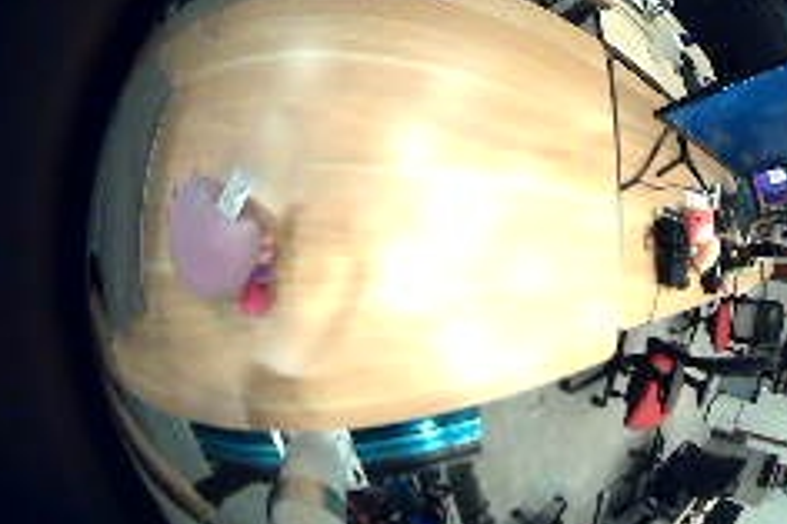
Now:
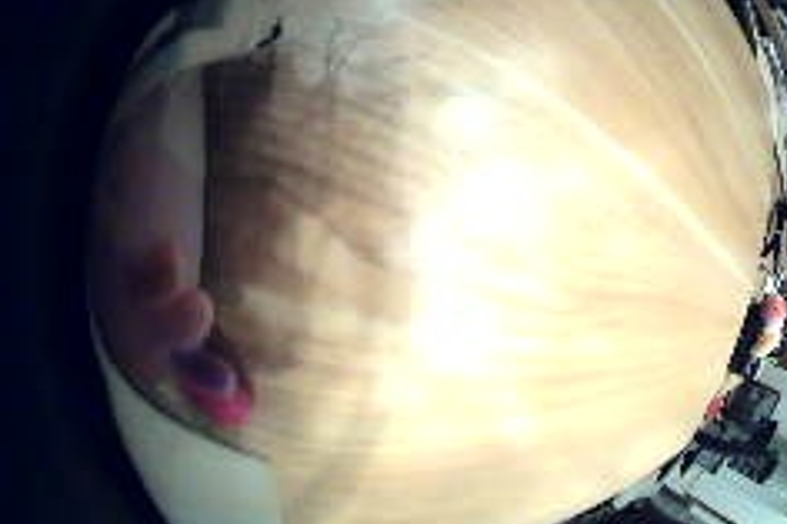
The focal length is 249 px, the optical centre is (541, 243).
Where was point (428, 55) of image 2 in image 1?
[300, 169]
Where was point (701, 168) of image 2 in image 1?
[456, 143]
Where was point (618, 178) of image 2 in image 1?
[381, 176]
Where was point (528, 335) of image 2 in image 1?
[357, 248]
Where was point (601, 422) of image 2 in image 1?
[431, 300]
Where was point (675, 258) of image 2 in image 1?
[444, 199]
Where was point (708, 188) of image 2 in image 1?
[470, 151]
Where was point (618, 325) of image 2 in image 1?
[408, 239]
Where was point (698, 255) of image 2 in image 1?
[474, 192]
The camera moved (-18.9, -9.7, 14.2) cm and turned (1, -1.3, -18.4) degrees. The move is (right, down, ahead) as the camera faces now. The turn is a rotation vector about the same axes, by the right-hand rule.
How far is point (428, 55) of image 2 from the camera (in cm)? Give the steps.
Same point in image 1: (300, 169)
Lens distortion: too large to triangulate
Depth by eye ≈ 6.8 cm
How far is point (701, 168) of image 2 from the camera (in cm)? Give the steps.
Same point in image 1: (456, 143)
Lens distortion: too large to triangulate
Depth by eye ≈ 17.5 cm
